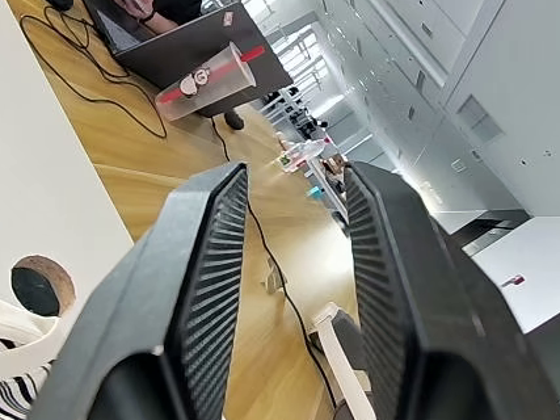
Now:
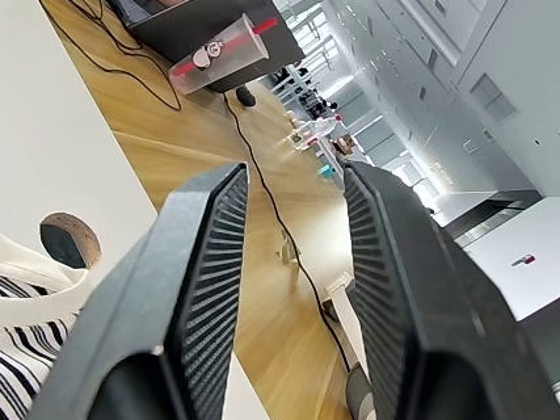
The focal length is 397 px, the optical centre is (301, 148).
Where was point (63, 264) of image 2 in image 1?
[33, 313]
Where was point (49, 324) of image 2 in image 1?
[15, 380]
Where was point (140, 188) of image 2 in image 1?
[120, 222]
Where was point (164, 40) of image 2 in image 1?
[152, 67]
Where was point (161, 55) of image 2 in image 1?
[149, 82]
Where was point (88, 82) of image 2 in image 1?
[70, 113]
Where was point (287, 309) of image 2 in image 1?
[272, 343]
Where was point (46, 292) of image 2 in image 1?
[14, 345]
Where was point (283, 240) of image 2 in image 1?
[269, 269]
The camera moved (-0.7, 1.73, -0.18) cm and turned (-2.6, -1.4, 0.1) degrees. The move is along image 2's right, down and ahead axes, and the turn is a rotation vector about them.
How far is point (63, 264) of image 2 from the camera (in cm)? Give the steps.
Match in image 1: (33, 313)
Lens distortion: small
Corrected for the turn = (33, 313) rotated by (2.6, 1.4, -0.1) degrees = (52, 290)
Parallax in y = 290 − 264 = 26 px
Pixels from centre = 290 − 148 = 142 px
Depth = (focal length × move down − pixels from centre × move ahead) ÷ parallax = (397 × 1.73 − 142 × (-0.18)) ÷ 26 = (686.81 − (-25.56)) ÷ 26 = 712.37 ÷ 26 = 27.4 cm
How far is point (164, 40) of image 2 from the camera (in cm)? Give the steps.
Match in image 1: (152, 67)
Lens distortion: small
Corrected for the turn = (152, 67) rotated by (2.6, 1.4, -0.1) degrees = (161, 49)
Parallax in y = 49 − 40 = 9 px, too small to triangulate
Depth by eye ≈ 72.1 cm
